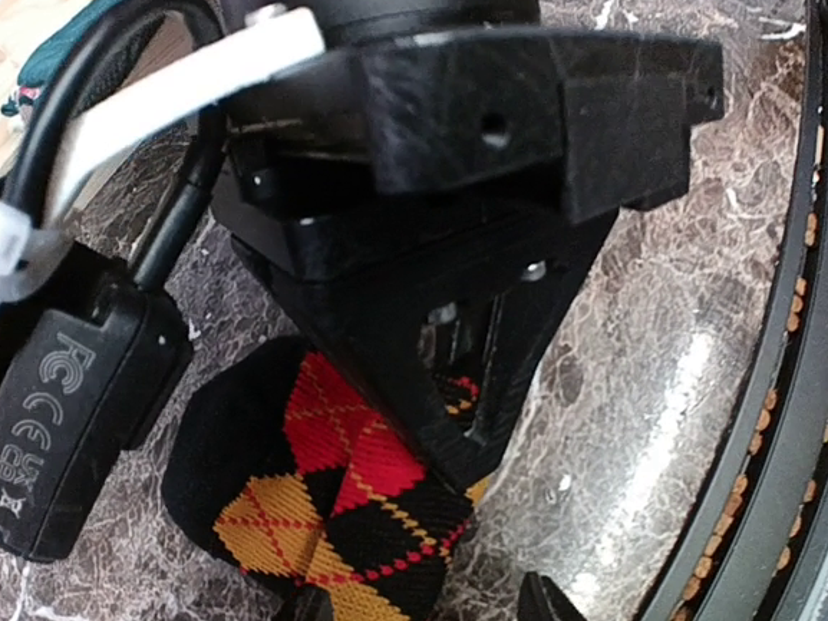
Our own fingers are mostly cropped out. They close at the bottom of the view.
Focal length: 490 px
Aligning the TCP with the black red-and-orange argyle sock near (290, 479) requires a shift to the left.
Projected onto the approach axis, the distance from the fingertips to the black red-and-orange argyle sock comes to 2 inches.
